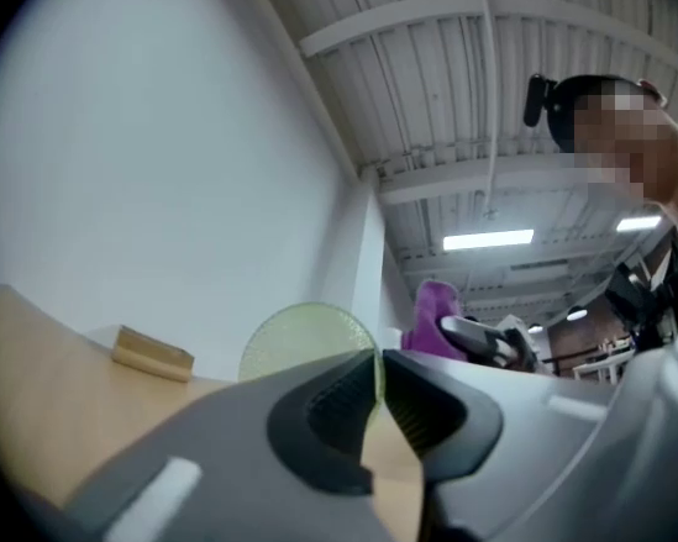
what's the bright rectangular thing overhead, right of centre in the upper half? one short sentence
It's a ceiling light that's switched on.
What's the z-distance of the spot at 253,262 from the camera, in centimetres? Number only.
82.7
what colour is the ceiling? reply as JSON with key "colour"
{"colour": "white"}
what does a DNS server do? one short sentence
It translates domain names into IP addresses.
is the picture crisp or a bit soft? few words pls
A bit soft, with wide-angle distortion
